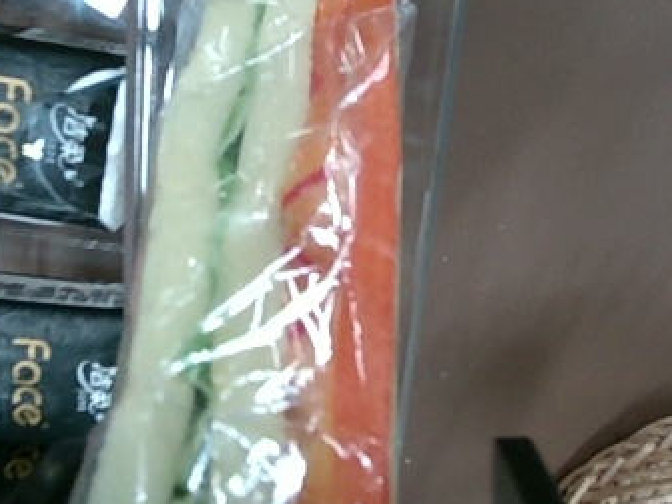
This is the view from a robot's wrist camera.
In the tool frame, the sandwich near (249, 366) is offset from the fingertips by 0.7 cm to the left, 2.6 cm up and 2.2 cm back.
